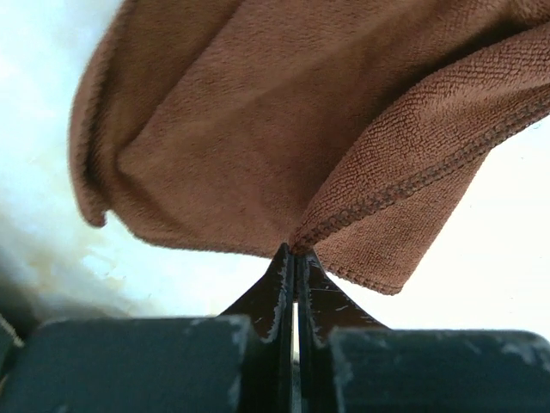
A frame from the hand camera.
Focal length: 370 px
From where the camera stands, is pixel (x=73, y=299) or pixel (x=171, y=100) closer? pixel (x=171, y=100)
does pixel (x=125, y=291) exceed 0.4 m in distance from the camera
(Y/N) N
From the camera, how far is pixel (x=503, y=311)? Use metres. 0.199
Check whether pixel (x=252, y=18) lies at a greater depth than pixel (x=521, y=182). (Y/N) N
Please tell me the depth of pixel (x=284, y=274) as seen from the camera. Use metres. 0.111
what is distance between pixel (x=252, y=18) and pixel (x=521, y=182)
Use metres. 0.133
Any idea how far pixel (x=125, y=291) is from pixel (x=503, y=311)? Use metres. 0.218
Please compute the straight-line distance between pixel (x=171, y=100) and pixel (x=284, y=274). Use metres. 0.083
